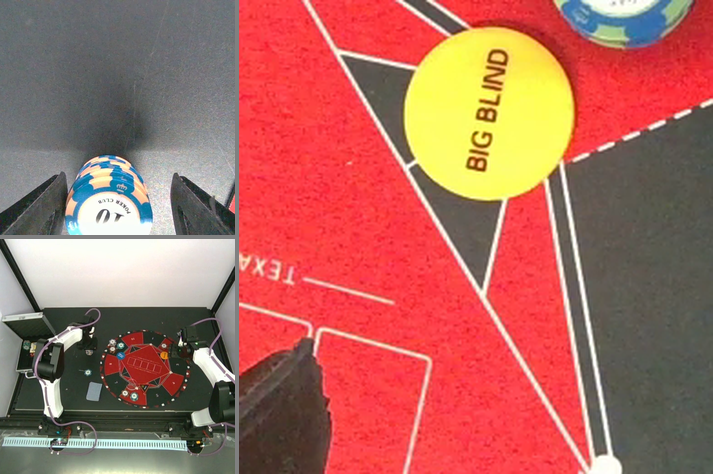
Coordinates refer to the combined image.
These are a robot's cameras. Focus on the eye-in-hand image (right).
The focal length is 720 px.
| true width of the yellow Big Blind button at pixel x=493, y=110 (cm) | 4.8 |
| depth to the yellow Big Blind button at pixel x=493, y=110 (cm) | 19.9 |
